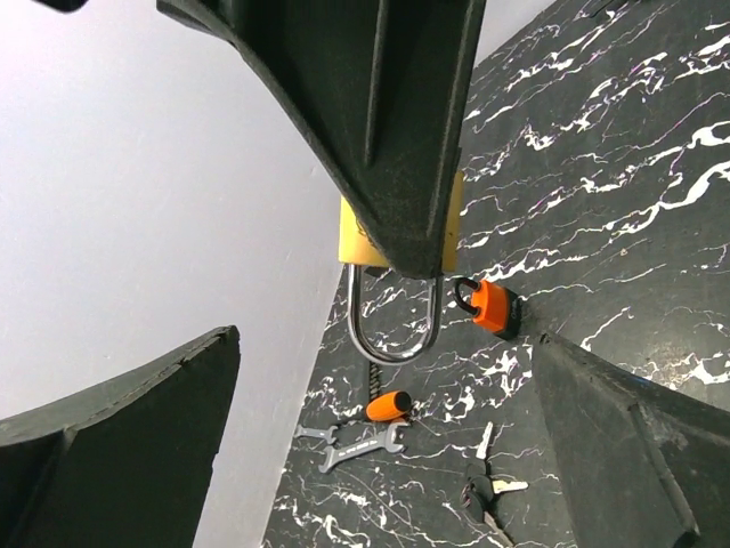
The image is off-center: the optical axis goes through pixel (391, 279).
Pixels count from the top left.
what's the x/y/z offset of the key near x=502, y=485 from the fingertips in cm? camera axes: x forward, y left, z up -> (23.1, -8.8, -14.3)
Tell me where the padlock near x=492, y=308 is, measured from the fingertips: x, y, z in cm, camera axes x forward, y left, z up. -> (28.4, -9.1, -0.9)
